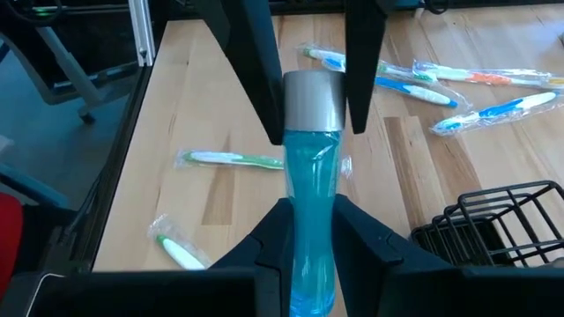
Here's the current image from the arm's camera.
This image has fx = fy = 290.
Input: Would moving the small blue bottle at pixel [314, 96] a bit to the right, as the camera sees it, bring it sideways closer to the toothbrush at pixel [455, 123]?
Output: yes
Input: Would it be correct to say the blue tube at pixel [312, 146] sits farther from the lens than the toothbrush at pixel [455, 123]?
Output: no
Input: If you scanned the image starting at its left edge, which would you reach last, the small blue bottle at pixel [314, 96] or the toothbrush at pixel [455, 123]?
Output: the toothbrush
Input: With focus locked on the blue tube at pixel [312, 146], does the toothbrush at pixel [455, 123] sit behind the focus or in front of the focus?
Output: behind the focus
